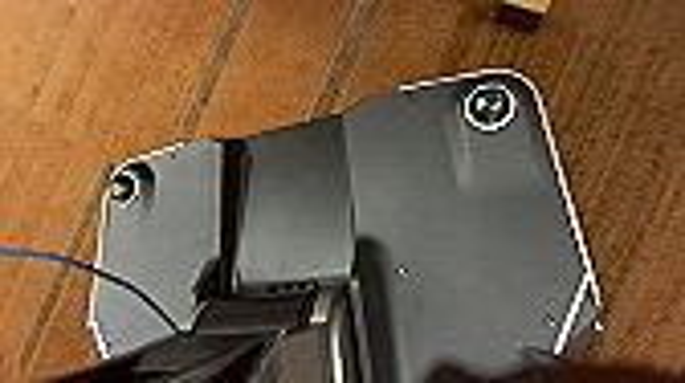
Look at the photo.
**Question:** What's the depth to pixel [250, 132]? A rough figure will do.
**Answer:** It's 0.86 m away.

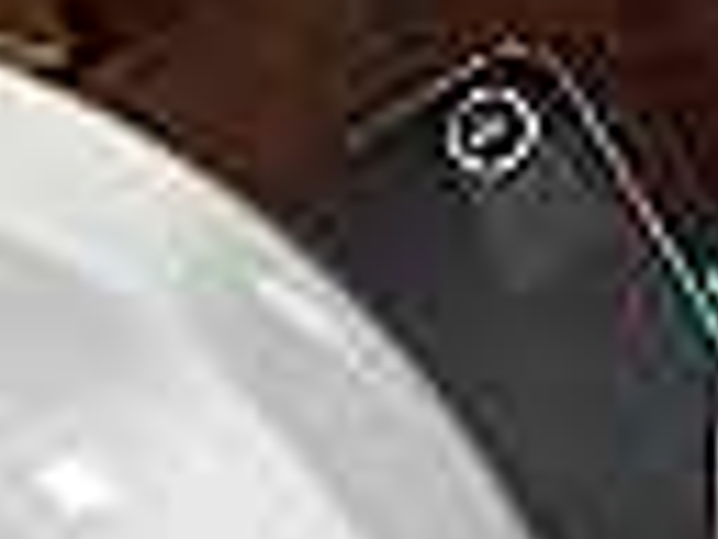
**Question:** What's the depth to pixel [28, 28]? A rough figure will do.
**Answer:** It's 1.04 m away.

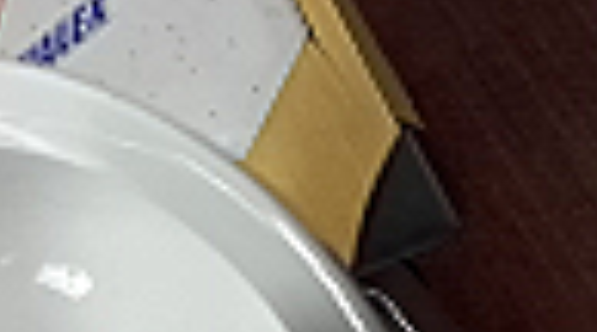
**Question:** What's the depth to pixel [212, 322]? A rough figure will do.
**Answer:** It's 0.15 m away.

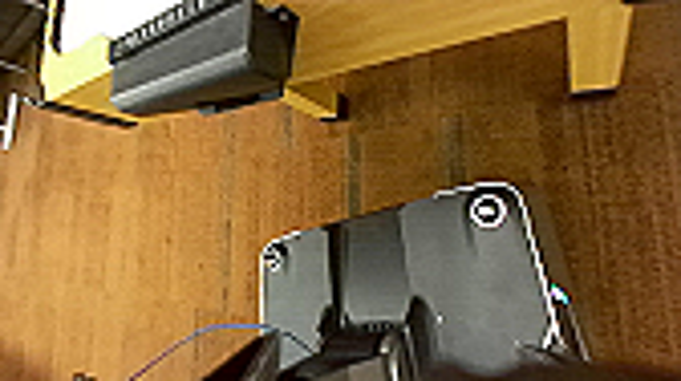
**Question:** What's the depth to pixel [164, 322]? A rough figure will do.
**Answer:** It's 1.70 m away.

